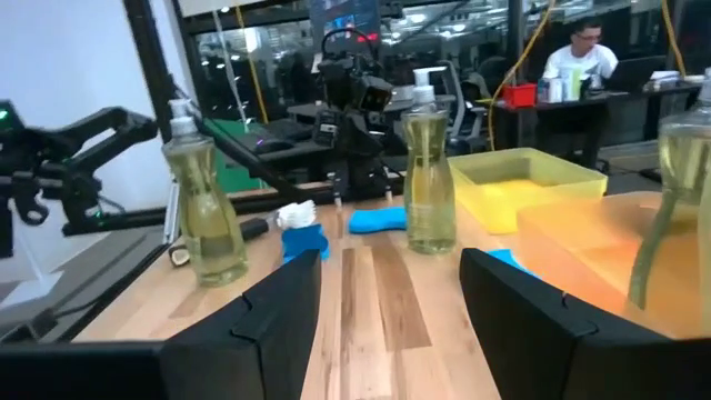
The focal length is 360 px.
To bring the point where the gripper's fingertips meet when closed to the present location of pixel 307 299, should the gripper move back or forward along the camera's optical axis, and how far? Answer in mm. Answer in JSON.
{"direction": "back", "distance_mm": 22}

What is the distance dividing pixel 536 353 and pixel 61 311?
0.628 metres

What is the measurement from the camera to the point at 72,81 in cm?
256.3

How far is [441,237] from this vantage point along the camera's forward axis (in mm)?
506

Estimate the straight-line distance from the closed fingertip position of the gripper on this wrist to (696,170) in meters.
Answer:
0.238

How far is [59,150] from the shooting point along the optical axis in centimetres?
74.7

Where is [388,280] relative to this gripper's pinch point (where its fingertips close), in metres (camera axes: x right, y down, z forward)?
(0.023, 0.082, 0.351)

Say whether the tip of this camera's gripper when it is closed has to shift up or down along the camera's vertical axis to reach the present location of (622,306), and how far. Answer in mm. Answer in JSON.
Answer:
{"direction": "down", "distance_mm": 65}

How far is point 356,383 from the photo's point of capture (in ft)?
1.028

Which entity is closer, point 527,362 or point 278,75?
point 527,362

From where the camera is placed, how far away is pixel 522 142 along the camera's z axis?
273.8 centimetres

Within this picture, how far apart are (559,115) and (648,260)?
2.895 meters

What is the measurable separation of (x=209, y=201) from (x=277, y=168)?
1.983ft

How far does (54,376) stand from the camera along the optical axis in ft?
0.117

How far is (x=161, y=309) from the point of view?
0.459 m

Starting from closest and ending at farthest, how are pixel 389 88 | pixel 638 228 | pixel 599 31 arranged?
pixel 638 228, pixel 389 88, pixel 599 31

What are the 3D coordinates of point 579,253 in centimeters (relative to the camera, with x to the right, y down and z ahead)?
(28.2, 6.8, 46.5)

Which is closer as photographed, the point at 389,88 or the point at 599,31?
the point at 389,88

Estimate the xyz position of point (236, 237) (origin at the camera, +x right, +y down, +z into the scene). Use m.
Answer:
(-0.176, 0.050, 0.505)

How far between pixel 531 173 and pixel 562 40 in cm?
311.4

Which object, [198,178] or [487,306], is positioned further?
[198,178]

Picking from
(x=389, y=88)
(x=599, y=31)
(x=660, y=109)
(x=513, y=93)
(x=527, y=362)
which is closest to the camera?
(x=527, y=362)

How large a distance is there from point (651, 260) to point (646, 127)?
13.759 feet

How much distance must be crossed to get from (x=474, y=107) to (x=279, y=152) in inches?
96.70

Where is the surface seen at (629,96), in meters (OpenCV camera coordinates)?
(1.777, -0.702, 2.374)

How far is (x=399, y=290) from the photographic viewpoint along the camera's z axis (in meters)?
0.436

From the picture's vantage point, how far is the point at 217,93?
3637 mm
